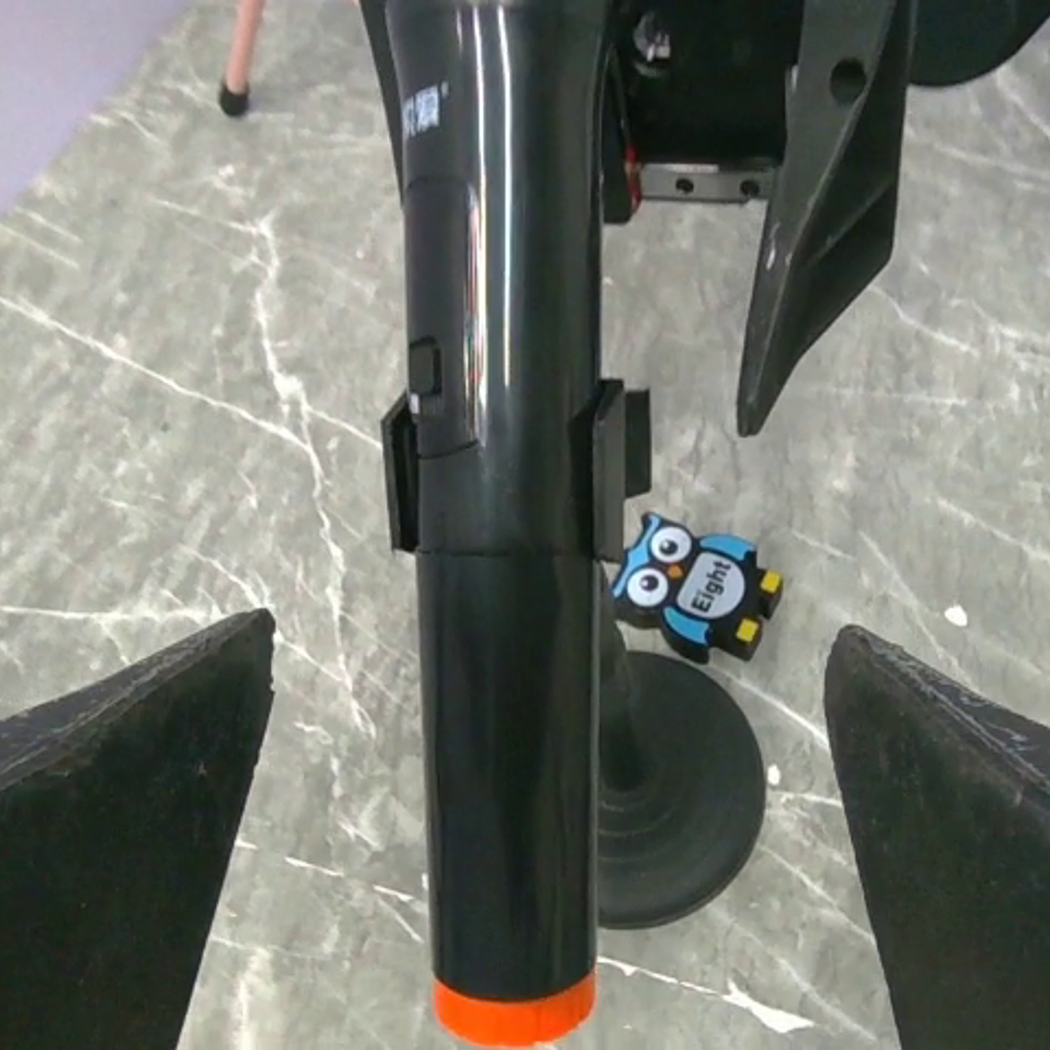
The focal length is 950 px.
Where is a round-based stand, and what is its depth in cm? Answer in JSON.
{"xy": [681, 755], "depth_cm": 37.6}
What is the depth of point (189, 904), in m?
0.12
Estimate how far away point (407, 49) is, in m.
0.16
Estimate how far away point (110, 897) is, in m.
0.10
